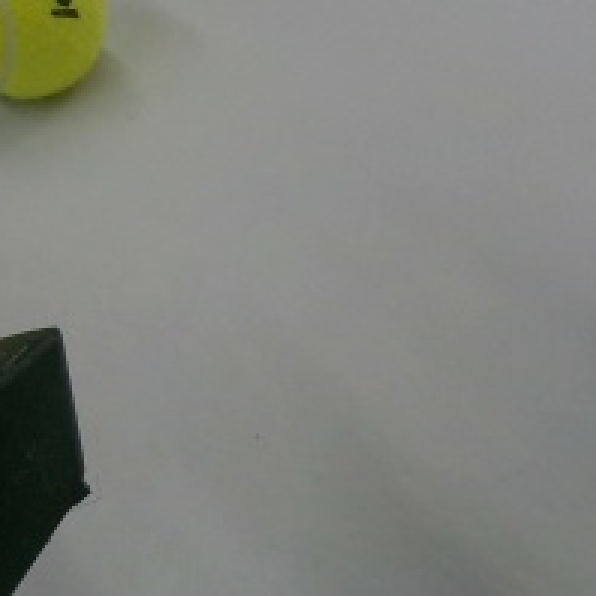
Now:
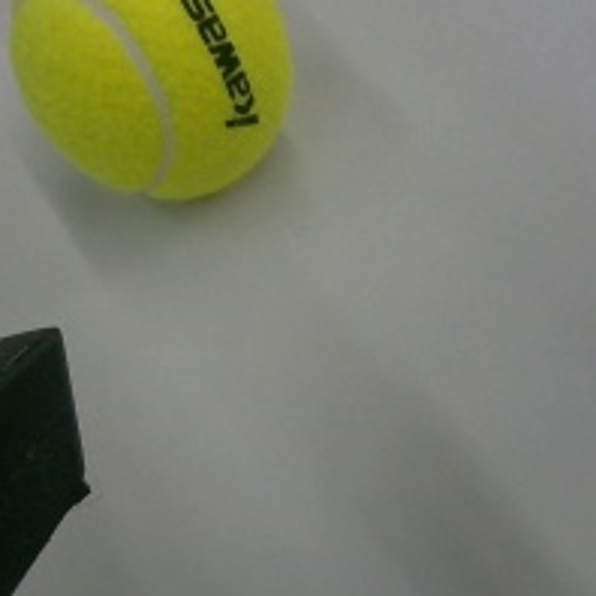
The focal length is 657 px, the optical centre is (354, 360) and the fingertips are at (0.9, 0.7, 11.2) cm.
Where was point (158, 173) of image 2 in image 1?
[6, 60]
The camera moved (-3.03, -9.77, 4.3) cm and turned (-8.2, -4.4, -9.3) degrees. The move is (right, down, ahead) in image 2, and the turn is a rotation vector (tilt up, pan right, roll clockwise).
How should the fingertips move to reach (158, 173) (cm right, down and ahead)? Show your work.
Match in image 1: (6, 60)
Lens distortion: small
With the camera's turn undone = (6, 60) rotated by (8.2, 4.4, 9.3) degrees = (104, -102)
Shift in y = -102 - 173 = -275 px
Pixels from centre = -102 - 360 = -462 px
Depth = (focal length × move down - pixels from centre × move ahead) / shift = (657 × (-9.77) - (-462) × 4.3) / (-275) = (-6418.89 - (-1986.6)) / (-275) = -4432.29 / (-275) = 16.1 cm
Right of the camera = (x - centre x) × depth / focal length = (158 - 354) × 16.1 / 657 = -4.8 cm
Down from the camera = (y - centre y) × depth / focal length = (173 - 360) × 16.1 / 657 = -4.6 cm
Offset = (right, down, depth) - fingertips = (-4.8, -4.6, 16.1) - (0.9, 0.7, 11.2) = (-5.7, -5.3, 4.9) cm
If I closed now, would that point be between the fingertips? no
